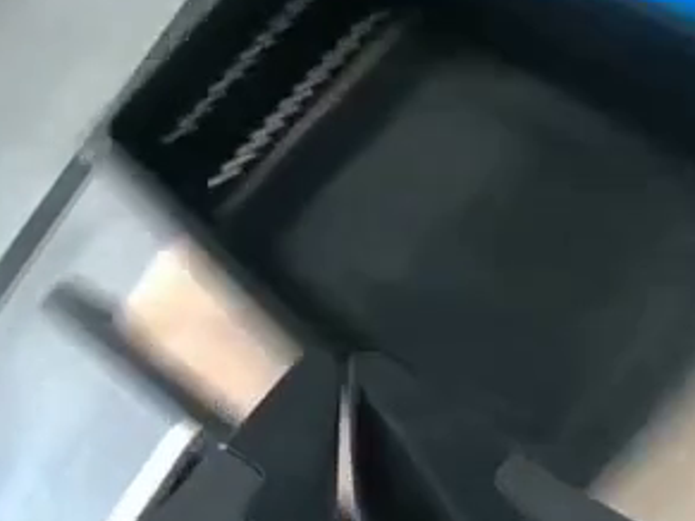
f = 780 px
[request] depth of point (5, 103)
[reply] 1.921 m
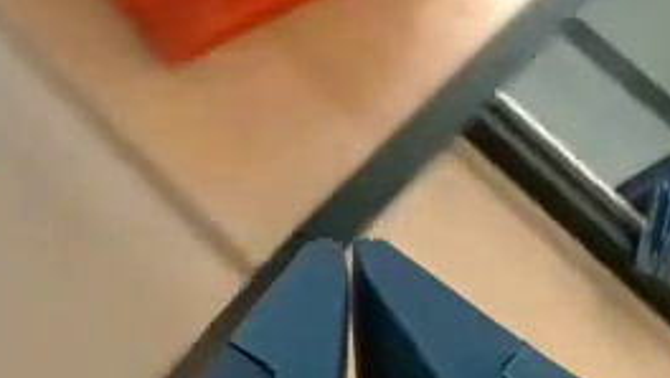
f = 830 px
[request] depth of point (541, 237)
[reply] 0.422 m
